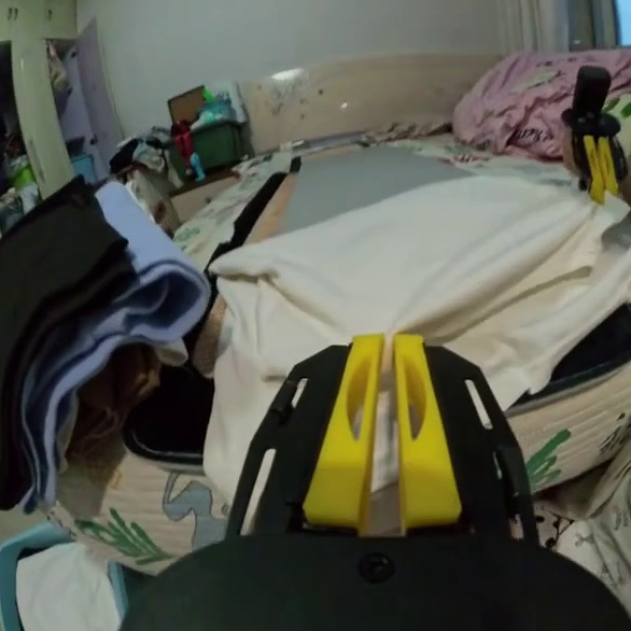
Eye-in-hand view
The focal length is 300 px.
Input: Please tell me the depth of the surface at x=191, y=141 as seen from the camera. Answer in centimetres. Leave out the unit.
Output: 288.3
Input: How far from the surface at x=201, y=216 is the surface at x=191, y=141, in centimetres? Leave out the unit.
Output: 210.0
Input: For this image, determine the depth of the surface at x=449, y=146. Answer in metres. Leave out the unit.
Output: 1.714
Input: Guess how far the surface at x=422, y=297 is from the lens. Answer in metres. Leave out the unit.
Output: 0.341
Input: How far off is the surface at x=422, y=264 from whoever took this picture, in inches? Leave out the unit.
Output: 15.9
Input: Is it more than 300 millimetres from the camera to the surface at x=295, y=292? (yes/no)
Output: Yes.
